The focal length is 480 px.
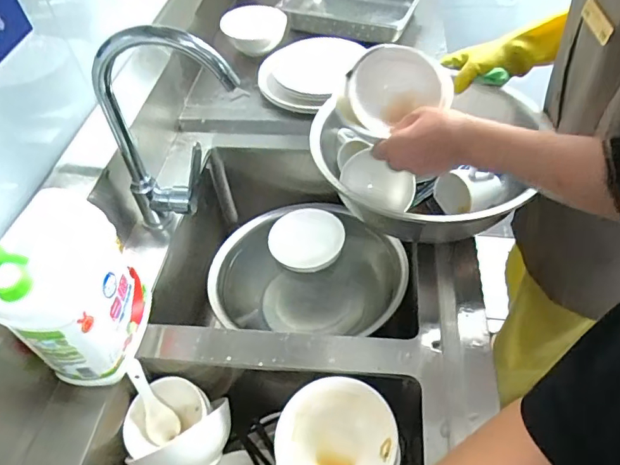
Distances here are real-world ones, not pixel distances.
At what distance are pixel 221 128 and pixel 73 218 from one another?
48.1cm

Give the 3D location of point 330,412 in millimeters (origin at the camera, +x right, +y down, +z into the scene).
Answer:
(28, 241, 639)

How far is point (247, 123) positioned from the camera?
0.964 m

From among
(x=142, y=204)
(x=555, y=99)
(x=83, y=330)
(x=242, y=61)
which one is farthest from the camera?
(x=242, y=61)

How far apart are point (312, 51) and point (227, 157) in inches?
11.72

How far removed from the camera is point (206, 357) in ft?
2.130

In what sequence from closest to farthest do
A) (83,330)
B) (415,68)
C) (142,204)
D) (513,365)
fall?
(83,330) → (415,68) → (142,204) → (513,365)

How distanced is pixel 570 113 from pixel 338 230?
49.1cm

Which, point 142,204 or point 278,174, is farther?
point 278,174

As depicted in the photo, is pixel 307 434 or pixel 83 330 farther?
pixel 307 434

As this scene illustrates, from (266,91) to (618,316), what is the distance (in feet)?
2.579

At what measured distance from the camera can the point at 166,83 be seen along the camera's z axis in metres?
0.961

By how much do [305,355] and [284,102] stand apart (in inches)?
20.50

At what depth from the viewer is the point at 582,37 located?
1.794 ft

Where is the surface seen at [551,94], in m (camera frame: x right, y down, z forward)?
(0.360, -0.205, 0.690)

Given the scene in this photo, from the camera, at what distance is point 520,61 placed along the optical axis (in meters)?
0.784

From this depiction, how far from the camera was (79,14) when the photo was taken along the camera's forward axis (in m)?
0.784

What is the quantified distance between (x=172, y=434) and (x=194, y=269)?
0.995 ft

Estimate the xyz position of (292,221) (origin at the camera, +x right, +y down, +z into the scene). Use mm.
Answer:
(-35, -23, 984)

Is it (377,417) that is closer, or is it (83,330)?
(83,330)

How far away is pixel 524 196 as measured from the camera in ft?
1.987

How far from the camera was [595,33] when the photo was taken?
508 mm

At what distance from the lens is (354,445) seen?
63.0 cm
